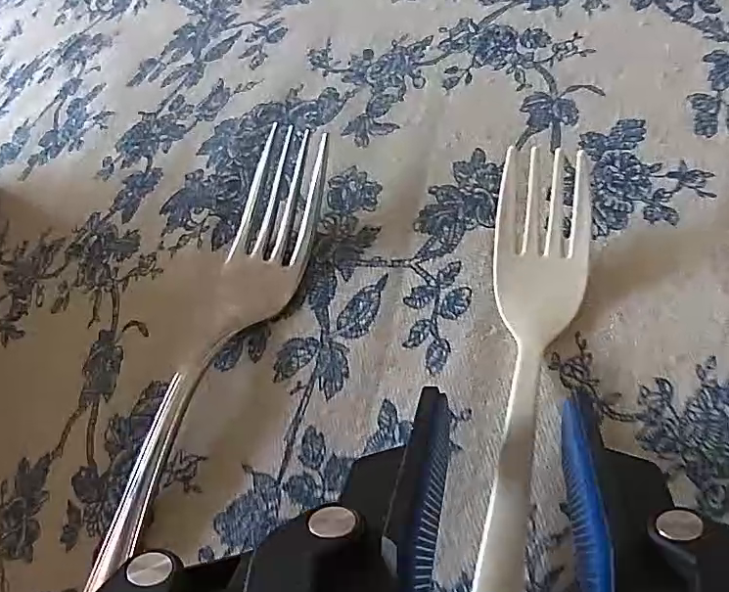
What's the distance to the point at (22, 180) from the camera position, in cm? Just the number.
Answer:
24.1
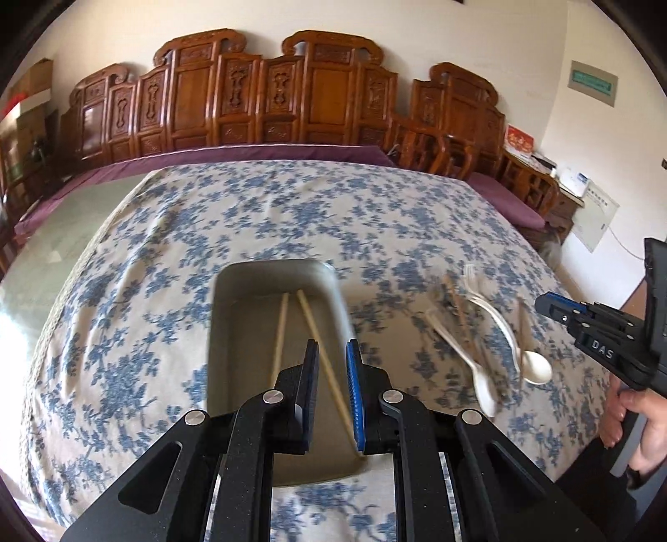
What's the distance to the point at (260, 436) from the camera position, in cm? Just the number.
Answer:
6.0
